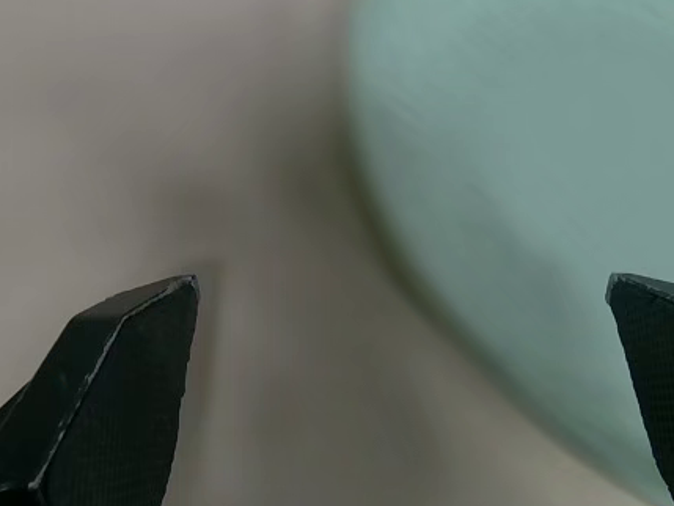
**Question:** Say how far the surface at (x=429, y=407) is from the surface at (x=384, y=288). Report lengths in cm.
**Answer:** The surface at (x=429, y=407) and the surface at (x=384, y=288) are 2.4 centimeters apart.

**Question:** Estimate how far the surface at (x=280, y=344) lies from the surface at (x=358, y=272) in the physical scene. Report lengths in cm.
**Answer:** Between the surface at (x=358, y=272) and the surface at (x=280, y=344), the distance is 2.1 centimeters.

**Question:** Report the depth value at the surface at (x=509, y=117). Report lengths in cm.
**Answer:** The distance from the camera to the surface at (x=509, y=117) is 15.4 centimeters.

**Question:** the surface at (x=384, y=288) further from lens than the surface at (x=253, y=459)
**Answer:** yes

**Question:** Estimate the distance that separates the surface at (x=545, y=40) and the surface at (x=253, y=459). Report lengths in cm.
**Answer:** The vector from the surface at (x=545, y=40) to the surface at (x=253, y=459) has a length of 13.7 centimeters.

